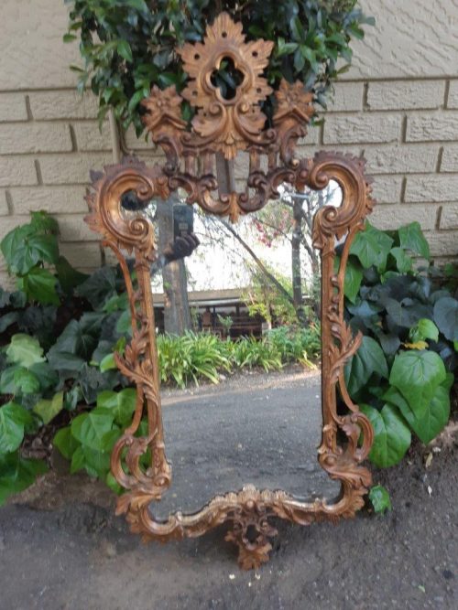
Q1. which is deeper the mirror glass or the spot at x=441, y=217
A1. The spot at x=441, y=217, I'd say.

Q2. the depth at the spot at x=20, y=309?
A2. That's 209 cm.

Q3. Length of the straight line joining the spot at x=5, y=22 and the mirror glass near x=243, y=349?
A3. I get 116 cm.

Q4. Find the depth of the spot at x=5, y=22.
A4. Looks like 199 cm.

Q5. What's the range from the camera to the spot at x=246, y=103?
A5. That's 144 cm.

